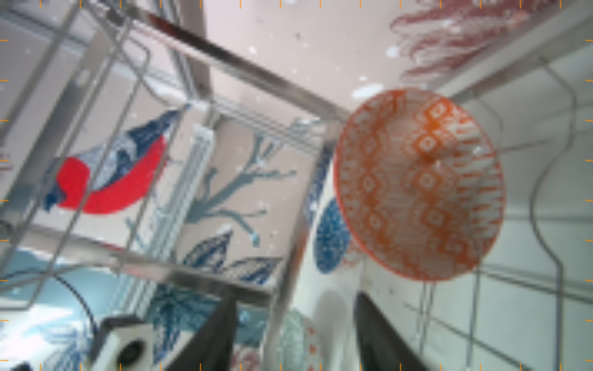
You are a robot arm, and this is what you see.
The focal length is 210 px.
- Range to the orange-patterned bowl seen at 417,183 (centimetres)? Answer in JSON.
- {"answer_cm": 17.7}
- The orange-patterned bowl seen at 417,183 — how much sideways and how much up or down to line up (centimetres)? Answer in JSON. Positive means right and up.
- {"right_cm": 10.5, "up_cm": 0.7}
